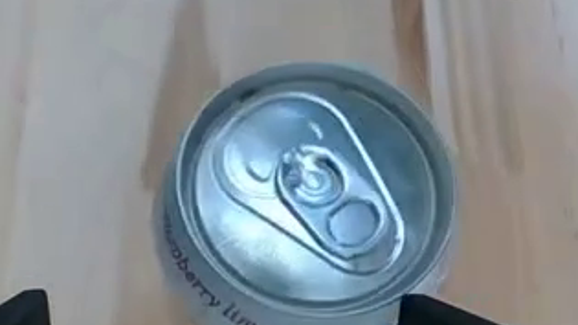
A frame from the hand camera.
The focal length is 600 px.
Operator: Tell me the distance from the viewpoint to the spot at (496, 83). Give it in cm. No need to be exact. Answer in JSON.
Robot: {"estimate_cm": 29}
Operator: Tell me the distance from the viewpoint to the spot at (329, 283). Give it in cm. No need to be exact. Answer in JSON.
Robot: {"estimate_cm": 12}
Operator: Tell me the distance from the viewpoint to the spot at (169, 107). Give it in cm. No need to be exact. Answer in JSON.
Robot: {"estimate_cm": 25}
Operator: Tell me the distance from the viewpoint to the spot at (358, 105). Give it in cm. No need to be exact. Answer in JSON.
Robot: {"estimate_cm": 13}
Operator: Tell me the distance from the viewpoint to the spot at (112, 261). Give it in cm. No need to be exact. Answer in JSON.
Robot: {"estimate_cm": 22}
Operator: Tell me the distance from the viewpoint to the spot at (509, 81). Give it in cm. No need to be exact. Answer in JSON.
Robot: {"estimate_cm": 29}
